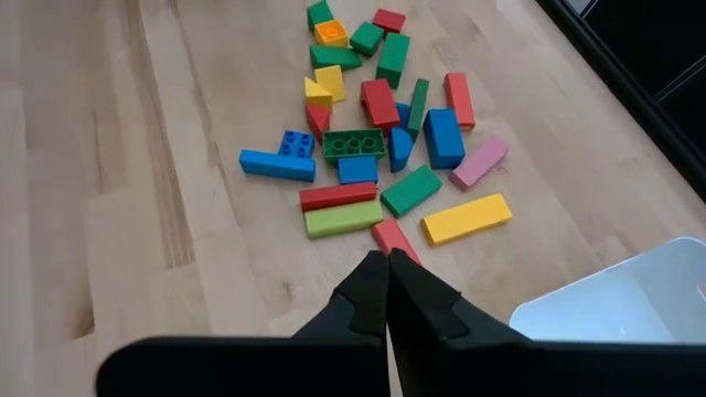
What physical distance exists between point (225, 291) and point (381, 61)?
0.993 feet

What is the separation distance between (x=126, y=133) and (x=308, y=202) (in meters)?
0.225

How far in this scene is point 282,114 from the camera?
0.412m

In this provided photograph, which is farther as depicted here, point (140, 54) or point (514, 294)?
point (140, 54)

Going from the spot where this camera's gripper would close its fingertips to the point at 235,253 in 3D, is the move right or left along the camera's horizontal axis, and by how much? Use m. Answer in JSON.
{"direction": "left", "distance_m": 0.126}

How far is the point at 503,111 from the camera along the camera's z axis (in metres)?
0.434

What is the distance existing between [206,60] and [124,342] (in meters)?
0.326

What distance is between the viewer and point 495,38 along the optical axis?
48.6cm

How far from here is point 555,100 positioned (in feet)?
1.466

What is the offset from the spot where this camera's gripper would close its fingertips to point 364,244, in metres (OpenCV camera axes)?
(-0.001, 0.025, 0.245)

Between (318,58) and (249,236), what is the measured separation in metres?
0.226

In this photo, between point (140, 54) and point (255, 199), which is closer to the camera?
point (255, 199)

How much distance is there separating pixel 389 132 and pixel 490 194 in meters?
0.128

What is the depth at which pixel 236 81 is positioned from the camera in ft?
1.405

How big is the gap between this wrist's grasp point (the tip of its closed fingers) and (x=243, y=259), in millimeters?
262

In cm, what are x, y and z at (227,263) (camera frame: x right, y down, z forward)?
(-12.1, 6.0, 33.8)

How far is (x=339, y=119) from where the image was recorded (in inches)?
16.31

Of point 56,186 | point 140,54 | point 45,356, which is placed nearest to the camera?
point 45,356

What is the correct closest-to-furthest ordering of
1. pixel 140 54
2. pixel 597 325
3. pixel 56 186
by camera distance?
1. pixel 597 325
2. pixel 56 186
3. pixel 140 54

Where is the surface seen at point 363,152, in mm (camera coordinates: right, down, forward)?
(9, -50, 378)

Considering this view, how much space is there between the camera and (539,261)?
35.8 cm

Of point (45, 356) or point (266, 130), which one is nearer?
point (45, 356)

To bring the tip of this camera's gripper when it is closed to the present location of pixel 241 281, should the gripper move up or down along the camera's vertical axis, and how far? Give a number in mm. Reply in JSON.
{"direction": "down", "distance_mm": 58}

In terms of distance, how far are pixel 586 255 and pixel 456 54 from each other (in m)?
0.290

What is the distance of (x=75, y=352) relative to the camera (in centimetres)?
29.9

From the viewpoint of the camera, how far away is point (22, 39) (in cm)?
43.4

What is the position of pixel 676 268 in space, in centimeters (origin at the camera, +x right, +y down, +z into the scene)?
(28.3, 6.0, 31.0)
